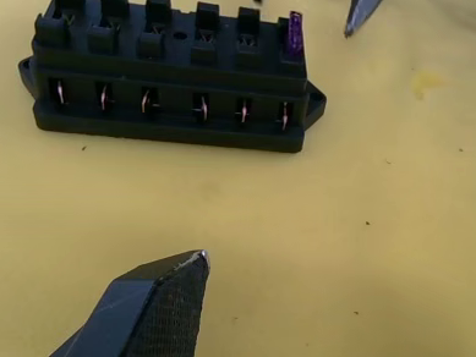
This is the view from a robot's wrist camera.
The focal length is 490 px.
Q: Let's figure out how wide the box is. Use centimetres. Reply in plain English.
A: A grasp on the box requires a jaw opening of about 4.6 centimetres.
Q: How big is the box along its longest side? Use centimetres. Reply in plain English.
A: The overall length of the box works out to 8.5 centimetres.
